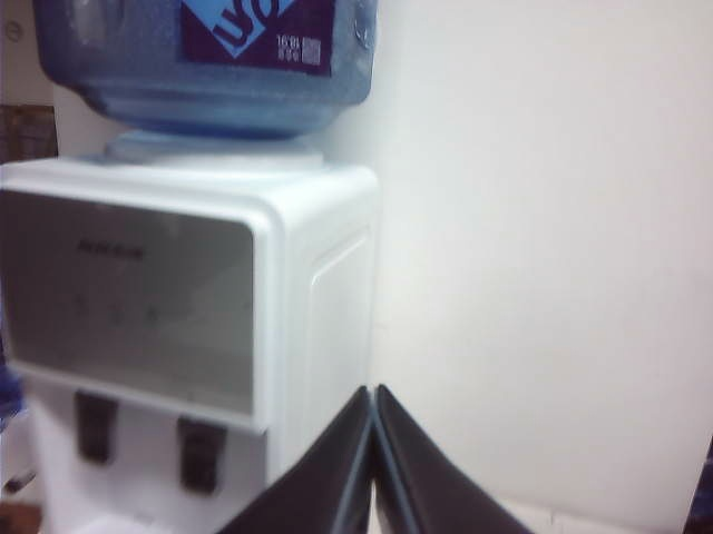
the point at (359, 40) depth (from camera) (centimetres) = 40
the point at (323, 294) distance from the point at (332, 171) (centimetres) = 11
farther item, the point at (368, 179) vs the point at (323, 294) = point at (368, 179)
